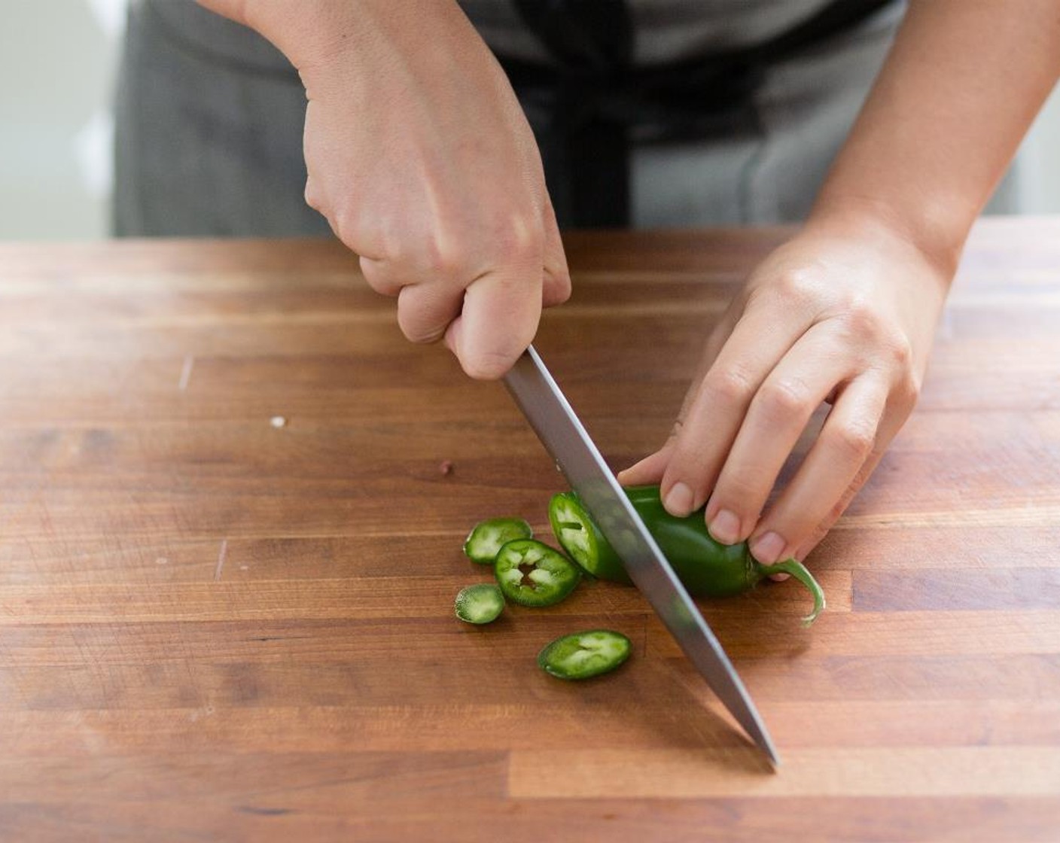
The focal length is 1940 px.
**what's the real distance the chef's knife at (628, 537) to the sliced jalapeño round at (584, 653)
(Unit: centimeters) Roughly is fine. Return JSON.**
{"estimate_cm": 4}

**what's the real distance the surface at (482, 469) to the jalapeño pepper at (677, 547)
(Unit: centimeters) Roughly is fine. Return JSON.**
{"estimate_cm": 11}

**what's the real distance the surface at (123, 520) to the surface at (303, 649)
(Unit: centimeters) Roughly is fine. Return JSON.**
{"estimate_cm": 11}

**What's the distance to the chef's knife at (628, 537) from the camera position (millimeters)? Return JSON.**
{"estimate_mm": 680}

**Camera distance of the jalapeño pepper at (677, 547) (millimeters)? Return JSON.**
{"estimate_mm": 700}

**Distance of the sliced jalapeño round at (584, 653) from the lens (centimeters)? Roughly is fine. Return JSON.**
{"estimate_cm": 68}

